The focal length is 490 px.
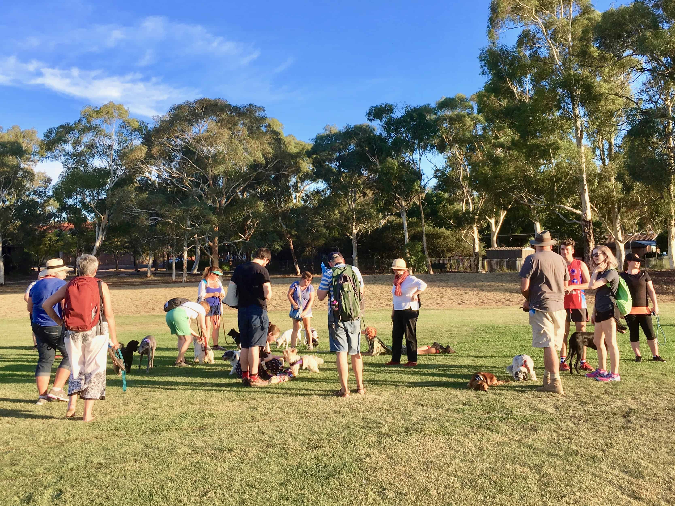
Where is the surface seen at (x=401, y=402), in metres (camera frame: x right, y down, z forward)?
(0.77, 1.78, 5.83)

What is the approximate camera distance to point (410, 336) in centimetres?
819

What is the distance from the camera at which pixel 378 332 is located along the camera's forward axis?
1252 cm

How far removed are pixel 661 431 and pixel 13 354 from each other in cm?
1130

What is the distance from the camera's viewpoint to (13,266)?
59125mm

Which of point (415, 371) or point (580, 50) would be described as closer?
point (415, 371)

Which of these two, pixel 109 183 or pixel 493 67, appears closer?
pixel 493 67

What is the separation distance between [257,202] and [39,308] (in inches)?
1331

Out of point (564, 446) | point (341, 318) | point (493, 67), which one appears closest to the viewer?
point (564, 446)

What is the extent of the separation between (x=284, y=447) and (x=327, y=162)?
3867 centimetres

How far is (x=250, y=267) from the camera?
22.4 feet

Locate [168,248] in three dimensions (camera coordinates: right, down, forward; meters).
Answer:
(-14.74, -0.39, 42.69)

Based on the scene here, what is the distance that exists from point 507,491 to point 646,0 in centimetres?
2888

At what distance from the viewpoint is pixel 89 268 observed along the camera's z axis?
17.7ft

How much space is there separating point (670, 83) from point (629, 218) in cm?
1135

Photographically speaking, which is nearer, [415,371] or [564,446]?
[564,446]

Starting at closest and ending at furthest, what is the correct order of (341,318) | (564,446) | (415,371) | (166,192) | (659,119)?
(564,446)
(341,318)
(415,371)
(659,119)
(166,192)

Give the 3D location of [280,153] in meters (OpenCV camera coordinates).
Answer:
(-4.81, -8.37, 41.12)

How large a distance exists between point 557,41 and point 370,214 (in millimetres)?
19163

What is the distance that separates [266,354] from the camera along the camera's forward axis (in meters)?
7.60

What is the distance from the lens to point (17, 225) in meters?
47.2

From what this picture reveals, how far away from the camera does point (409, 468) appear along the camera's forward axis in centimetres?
386

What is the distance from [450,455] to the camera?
4.12 meters
